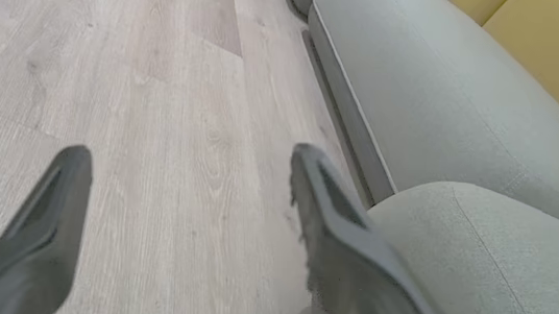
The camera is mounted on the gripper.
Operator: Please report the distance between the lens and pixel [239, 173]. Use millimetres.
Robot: The camera is 1023 mm from pixel [239, 173].
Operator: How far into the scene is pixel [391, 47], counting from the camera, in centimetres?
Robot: Approximately 133.3 cm.
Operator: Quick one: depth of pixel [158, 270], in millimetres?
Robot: I'd estimate 741 mm.
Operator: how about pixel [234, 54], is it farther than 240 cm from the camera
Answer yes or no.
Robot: no
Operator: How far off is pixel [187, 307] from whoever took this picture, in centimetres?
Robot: Approximately 73.0 cm.
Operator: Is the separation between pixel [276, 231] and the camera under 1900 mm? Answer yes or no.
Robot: yes
